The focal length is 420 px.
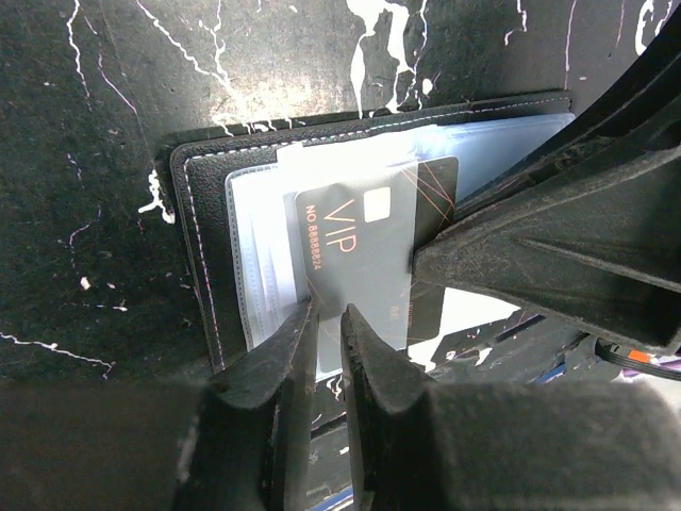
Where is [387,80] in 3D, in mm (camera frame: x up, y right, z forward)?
(55, 17, 129)

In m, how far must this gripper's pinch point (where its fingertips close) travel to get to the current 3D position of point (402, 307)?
0.039

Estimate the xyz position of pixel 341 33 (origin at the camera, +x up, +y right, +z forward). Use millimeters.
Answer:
(62, 2, 115)

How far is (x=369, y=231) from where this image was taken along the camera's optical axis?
143 millimetres

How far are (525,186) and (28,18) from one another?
0.135 m

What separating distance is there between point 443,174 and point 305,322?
72 mm

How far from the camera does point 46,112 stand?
0.306 feet

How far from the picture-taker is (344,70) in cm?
12.1

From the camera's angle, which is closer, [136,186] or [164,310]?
[136,186]

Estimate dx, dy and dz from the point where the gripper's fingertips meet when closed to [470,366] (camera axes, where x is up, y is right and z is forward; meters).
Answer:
(-0.044, 0.082, 0.092)

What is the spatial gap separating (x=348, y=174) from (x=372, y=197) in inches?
0.48

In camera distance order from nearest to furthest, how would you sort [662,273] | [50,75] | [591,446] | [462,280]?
[591,446], [50,75], [662,273], [462,280]

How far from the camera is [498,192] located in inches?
5.43

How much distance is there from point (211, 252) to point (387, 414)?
97mm

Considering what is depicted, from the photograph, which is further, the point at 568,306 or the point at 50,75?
the point at 568,306

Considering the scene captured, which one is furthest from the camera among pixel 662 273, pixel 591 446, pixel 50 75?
pixel 662 273

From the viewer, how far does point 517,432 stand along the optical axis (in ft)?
0.102

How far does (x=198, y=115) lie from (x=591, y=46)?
0.153 metres

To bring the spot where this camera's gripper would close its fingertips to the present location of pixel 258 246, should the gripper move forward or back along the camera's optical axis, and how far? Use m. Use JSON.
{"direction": "back", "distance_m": 0.018}

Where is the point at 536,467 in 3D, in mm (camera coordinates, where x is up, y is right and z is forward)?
(-15, 15, 30)

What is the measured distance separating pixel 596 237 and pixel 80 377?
163mm

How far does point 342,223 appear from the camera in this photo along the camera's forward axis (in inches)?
5.40

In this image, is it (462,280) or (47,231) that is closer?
(47,231)

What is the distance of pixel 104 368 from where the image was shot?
0.131m

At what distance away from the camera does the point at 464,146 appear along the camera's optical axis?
0.149 metres

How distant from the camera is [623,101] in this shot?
11.9cm

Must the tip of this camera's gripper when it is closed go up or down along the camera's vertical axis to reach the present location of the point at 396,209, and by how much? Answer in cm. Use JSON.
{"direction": "up", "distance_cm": 3.6}
